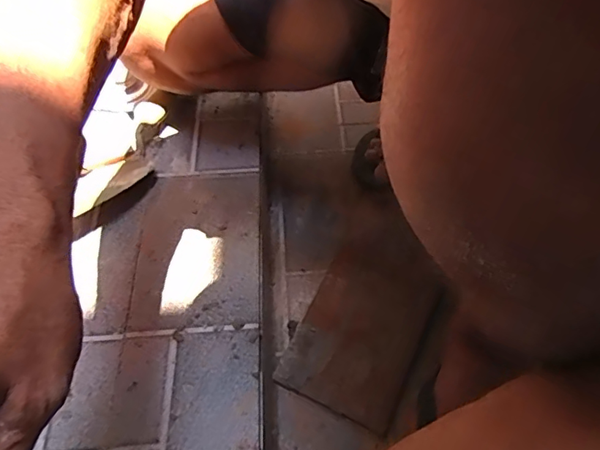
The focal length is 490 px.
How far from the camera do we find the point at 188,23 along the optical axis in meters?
0.492

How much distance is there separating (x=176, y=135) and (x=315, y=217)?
0.206m

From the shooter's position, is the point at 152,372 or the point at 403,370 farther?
the point at 403,370

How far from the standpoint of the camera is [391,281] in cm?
56.2

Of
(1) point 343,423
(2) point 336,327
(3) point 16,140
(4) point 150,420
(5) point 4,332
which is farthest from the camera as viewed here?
(2) point 336,327

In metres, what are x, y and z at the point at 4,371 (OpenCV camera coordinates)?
(-0.109, 0.054, 0.187)

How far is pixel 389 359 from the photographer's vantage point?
1.699ft

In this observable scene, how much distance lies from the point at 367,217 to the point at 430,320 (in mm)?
155

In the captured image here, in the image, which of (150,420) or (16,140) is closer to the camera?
(16,140)

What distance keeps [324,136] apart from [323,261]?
0.762ft

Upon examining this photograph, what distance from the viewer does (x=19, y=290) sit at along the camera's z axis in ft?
0.654

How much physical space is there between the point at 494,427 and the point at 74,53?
10.70 inches

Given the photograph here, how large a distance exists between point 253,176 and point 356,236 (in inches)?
5.77

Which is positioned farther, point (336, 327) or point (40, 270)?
point (336, 327)

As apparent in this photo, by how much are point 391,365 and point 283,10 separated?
0.374m

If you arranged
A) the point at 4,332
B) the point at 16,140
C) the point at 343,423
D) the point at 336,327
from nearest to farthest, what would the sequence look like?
the point at 4,332, the point at 16,140, the point at 343,423, the point at 336,327

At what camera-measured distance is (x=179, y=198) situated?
0.569 m

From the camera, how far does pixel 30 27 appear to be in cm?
23.2

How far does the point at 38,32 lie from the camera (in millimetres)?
233

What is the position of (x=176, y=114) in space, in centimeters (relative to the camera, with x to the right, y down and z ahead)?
(-15.9, -14.2, 63.4)

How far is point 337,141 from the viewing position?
2.396 ft

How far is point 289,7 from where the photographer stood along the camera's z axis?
0.460 meters

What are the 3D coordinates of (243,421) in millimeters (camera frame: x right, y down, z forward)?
(-48, 168, 424)
